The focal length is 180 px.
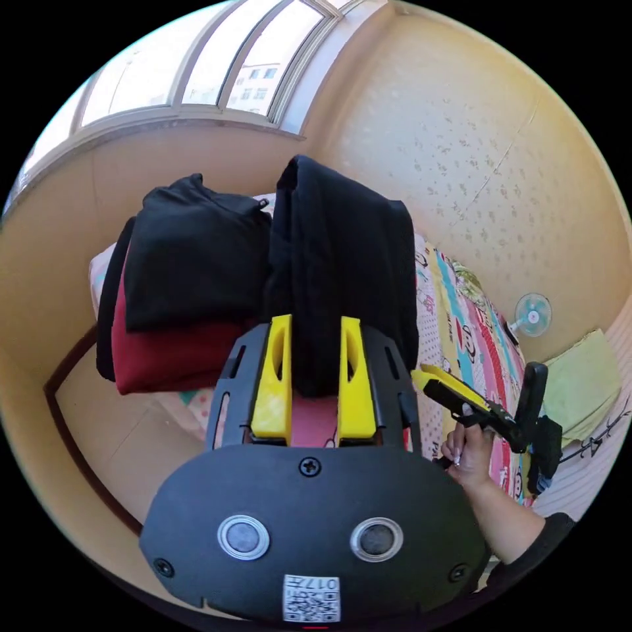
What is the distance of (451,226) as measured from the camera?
1.131m

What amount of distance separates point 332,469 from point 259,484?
2.2 centimetres

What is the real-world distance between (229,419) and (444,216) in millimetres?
1700

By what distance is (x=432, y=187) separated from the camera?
1.027m

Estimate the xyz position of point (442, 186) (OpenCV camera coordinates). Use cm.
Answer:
(92.4, -101.9, 98.3)

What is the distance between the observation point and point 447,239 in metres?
1.210

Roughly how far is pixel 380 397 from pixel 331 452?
1.35 inches

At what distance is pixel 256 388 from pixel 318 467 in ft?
0.144

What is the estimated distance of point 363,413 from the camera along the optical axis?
69 mm

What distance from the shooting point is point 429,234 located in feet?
4.136

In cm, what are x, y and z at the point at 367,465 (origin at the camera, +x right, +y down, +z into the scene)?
(1.4, 4.4, 4.5)

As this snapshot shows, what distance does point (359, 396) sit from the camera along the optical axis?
0.075 metres

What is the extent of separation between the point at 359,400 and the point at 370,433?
1.5cm

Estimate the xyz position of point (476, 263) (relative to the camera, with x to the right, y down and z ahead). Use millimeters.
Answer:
(1306, -492, 1164)

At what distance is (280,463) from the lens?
4.6 cm

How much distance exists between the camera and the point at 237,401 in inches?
2.76

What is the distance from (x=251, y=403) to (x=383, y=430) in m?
0.054

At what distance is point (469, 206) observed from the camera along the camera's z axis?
95.4 centimetres
